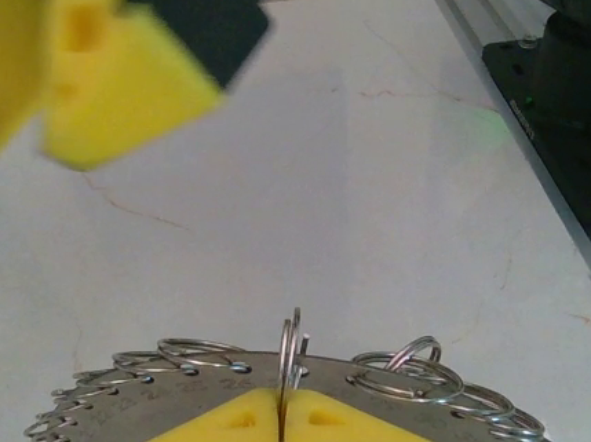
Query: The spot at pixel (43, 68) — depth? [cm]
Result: 15.8 cm
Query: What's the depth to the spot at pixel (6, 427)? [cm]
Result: 24.6 cm
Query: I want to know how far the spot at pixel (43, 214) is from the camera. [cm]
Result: 35.2 cm
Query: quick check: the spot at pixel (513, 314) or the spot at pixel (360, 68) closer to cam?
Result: the spot at pixel (513, 314)
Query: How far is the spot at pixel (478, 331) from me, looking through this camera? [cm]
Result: 26.4 cm
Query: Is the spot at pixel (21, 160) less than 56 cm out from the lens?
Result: yes
